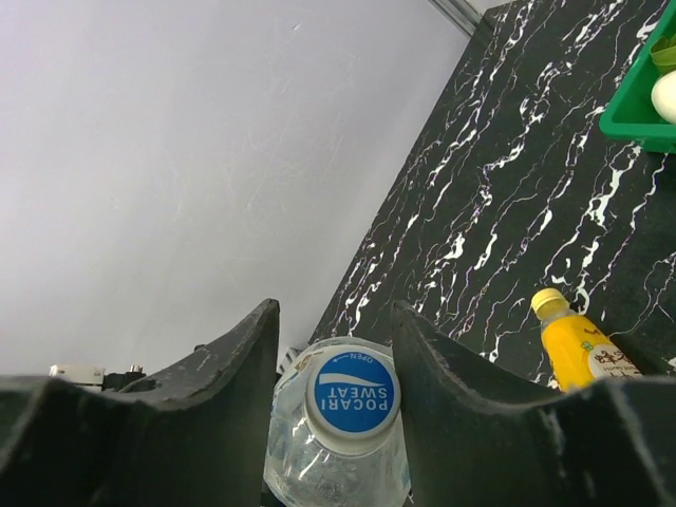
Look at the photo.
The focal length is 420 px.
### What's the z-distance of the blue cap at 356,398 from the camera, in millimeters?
122

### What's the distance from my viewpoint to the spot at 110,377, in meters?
0.170

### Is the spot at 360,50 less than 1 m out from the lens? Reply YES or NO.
YES

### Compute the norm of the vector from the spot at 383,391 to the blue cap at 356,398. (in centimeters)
0.9

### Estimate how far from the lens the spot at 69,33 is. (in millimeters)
570

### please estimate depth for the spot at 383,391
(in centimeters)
12.4

